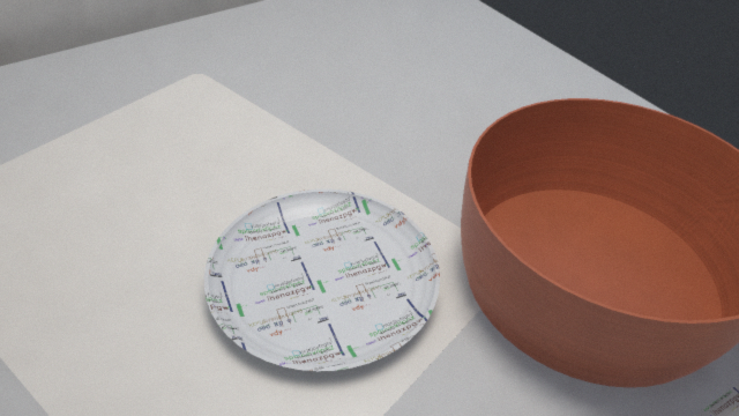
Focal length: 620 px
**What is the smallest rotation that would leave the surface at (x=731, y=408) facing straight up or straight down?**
~0°

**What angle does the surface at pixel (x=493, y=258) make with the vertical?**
~1°

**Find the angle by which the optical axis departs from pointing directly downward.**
~46°

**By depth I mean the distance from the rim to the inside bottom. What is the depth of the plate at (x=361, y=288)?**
~12 mm

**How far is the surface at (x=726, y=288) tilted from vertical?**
~17°

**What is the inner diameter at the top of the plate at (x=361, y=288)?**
~179 mm

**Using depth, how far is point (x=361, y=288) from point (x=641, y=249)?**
~250 mm

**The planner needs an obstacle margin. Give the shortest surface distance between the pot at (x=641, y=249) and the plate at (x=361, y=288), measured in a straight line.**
~20 mm

